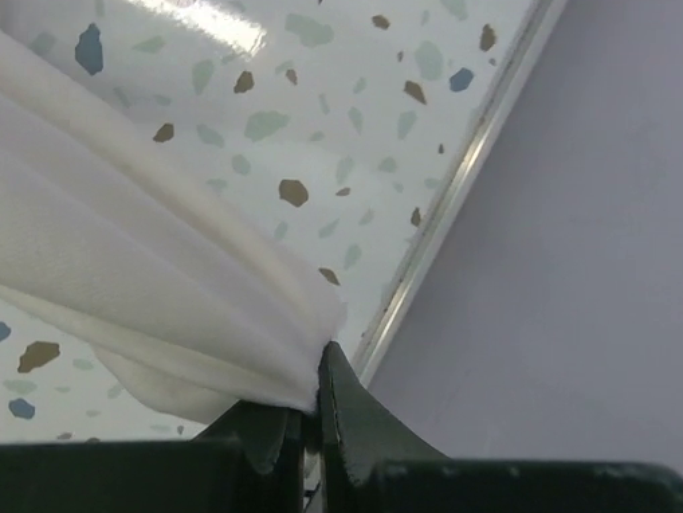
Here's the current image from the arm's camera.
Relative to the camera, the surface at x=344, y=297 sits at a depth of 13.4 in.
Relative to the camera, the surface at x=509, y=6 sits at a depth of 12.3 in.
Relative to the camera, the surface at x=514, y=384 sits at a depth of 12.2 in.
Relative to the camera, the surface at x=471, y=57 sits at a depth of 12.4 in.
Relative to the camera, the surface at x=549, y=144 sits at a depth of 13.4 in.
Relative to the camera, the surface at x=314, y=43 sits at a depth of 11.1 in.
